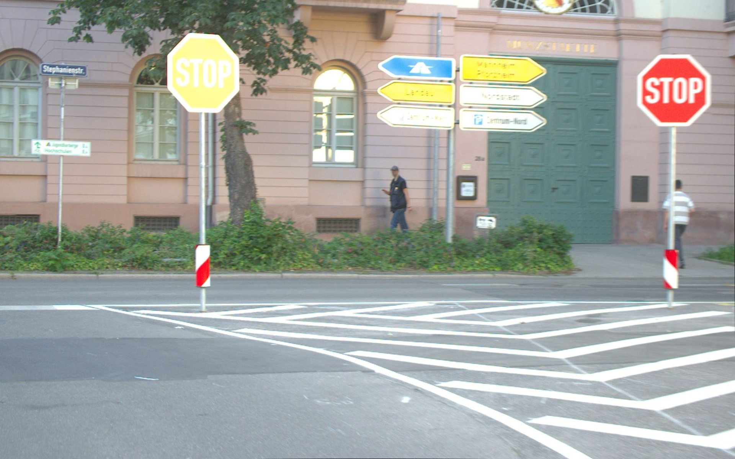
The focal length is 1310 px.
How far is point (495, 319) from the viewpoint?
1484 cm

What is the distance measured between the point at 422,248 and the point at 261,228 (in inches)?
137

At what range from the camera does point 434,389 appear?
9.91m

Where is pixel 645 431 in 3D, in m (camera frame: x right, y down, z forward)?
(1.75, 1.28, 8.19)

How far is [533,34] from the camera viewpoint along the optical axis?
3160cm

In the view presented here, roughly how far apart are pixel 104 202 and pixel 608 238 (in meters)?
12.2

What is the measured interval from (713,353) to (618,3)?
21.6 m

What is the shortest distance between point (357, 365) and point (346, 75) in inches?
885

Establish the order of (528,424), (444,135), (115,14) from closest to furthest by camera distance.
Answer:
(528,424) < (115,14) < (444,135)

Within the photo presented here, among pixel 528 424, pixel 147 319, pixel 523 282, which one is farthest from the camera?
pixel 523 282

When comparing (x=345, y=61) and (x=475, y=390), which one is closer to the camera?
(x=475, y=390)

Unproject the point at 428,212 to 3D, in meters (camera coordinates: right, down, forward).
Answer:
(1.46, -0.29, 30.25)

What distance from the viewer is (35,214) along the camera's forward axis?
94.3ft

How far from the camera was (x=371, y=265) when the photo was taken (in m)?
24.2

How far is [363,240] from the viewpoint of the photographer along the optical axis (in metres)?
25.5

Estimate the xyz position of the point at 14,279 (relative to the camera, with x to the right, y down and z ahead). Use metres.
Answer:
(-5.38, 0.83, 20.14)

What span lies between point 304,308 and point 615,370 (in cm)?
572

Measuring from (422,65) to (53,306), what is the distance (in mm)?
11432

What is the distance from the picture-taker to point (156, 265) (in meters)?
23.1

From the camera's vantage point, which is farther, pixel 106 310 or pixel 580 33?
pixel 580 33

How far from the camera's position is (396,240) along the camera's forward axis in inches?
1047

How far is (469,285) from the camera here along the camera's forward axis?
19.9 metres

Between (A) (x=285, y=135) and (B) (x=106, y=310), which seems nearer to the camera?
(B) (x=106, y=310)
